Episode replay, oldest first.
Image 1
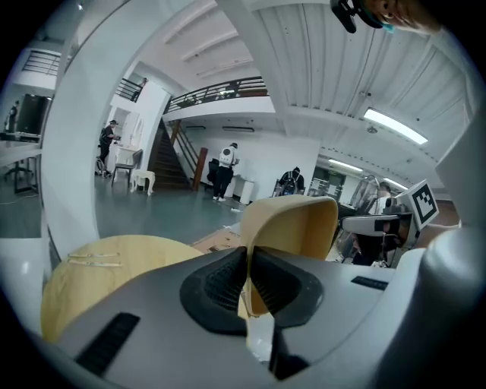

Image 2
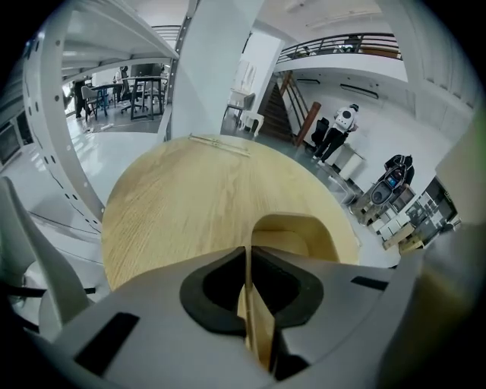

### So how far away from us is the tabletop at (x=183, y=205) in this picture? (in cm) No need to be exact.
18

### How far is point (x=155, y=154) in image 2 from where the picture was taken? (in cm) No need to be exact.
25

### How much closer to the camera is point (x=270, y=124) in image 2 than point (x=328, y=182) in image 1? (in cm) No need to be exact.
175

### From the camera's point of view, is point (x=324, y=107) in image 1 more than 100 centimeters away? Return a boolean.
true

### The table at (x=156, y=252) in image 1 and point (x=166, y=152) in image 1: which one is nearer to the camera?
table at (x=156, y=252) in image 1

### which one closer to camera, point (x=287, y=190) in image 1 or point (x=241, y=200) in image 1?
point (x=287, y=190) in image 1

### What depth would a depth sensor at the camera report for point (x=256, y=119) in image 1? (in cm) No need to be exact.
318

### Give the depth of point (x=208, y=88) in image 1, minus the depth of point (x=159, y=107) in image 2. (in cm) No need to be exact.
148

